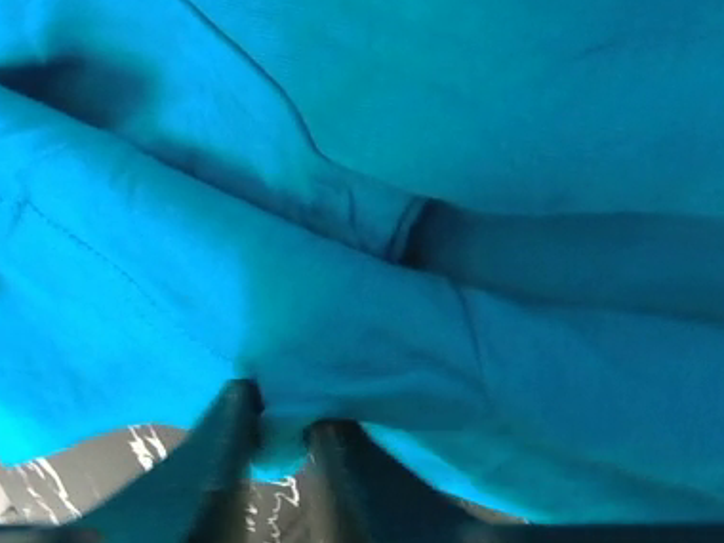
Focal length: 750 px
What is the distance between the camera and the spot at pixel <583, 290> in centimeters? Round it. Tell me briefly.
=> The camera is 10 centimetres from the spot at pixel <583, 290>.
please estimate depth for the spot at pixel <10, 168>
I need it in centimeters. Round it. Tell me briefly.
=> I'd say 15 centimetres.
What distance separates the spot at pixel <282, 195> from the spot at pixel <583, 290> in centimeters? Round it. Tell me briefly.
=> Roughly 5 centimetres.
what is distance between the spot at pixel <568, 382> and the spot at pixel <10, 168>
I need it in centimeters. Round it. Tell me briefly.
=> The distance is about 12 centimetres.
